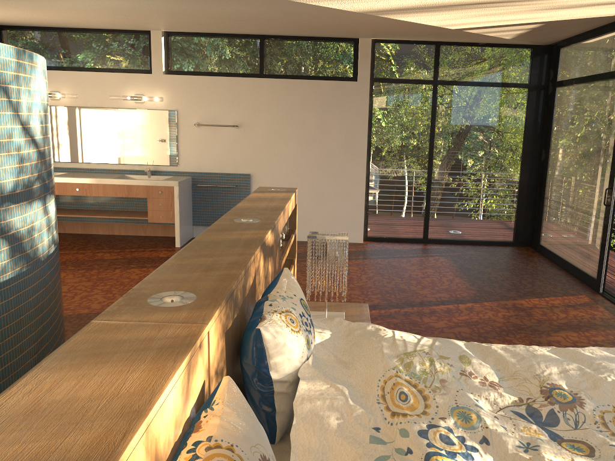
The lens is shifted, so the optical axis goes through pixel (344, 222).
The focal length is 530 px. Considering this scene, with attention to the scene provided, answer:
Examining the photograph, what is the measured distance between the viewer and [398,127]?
21.5 feet

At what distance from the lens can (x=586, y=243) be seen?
5.29 m

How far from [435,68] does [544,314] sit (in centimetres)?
337

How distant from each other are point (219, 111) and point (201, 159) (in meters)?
0.62

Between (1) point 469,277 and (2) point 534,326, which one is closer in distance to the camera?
(2) point 534,326

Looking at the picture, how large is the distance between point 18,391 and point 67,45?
641 centimetres

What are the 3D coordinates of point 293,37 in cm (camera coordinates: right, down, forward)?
(-60, -220, 632)

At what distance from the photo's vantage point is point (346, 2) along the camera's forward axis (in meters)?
2.67

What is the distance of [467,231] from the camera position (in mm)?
6807

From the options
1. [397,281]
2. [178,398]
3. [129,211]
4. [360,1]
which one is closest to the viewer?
[178,398]

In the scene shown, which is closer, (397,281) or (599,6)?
(599,6)

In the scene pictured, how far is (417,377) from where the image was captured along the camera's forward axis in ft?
5.89

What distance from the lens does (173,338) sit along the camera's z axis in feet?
4.30

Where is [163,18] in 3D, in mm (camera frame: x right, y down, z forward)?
(-1378, -1552, 4032)

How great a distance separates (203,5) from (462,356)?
2227mm

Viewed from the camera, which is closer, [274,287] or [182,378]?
[182,378]

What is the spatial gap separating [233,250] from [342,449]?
99cm

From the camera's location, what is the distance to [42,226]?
2.10 metres

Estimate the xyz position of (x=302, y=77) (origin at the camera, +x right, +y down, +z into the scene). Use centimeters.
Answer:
(-51, -175, 641)

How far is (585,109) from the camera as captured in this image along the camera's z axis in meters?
5.42

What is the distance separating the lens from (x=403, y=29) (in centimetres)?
436

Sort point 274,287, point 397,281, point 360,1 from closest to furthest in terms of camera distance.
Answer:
point 274,287 → point 360,1 → point 397,281

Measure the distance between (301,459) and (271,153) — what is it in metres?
5.32
